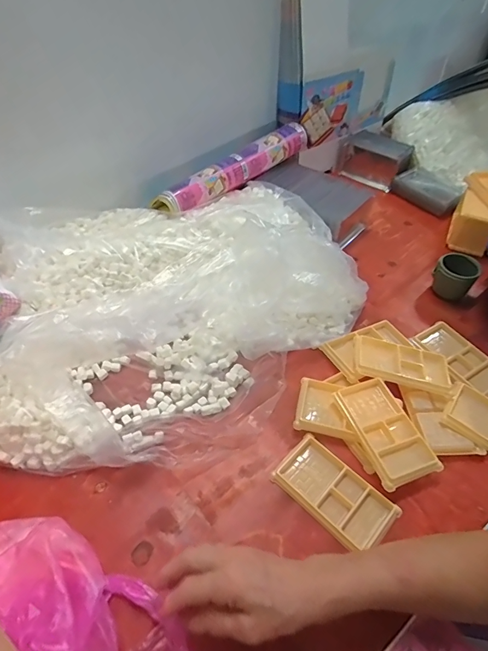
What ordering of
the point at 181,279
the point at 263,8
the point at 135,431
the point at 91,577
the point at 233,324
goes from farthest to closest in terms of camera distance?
the point at 263,8 > the point at 181,279 > the point at 233,324 > the point at 135,431 > the point at 91,577

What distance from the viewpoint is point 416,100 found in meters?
1.003

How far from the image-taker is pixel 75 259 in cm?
63.6

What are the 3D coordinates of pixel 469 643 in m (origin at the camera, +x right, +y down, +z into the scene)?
(0.217, 0.306, 0.384)

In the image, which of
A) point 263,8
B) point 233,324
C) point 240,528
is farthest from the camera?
point 263,8

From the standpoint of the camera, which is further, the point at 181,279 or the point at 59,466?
the point at 181,279

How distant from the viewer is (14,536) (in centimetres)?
40.3

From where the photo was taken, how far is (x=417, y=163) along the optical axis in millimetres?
942

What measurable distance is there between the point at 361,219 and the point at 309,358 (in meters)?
0.391

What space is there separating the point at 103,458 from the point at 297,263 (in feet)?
1.265

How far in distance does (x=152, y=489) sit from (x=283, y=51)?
2.728ft

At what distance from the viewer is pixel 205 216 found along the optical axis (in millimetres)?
703

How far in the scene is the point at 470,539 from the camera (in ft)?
1.205

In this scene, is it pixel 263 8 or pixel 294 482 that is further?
pixel 263 8

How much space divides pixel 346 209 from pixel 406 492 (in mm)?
587

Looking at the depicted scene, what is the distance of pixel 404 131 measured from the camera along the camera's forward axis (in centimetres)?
98.3

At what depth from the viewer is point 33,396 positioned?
19.91 inches

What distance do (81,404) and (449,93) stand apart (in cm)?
106.8

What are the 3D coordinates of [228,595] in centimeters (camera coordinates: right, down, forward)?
(-1.3, 22.2, 32.7)

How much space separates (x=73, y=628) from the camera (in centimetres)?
33.3

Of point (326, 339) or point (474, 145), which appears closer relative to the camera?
point (326, 339)

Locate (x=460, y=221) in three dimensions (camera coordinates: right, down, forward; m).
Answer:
(0.415, -0.199, 0.765)

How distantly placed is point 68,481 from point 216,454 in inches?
7.11
